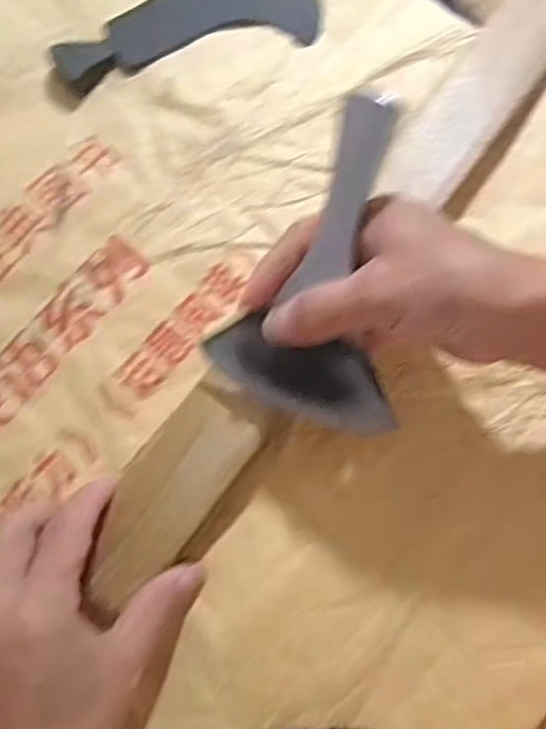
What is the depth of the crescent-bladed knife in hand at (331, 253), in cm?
27.9
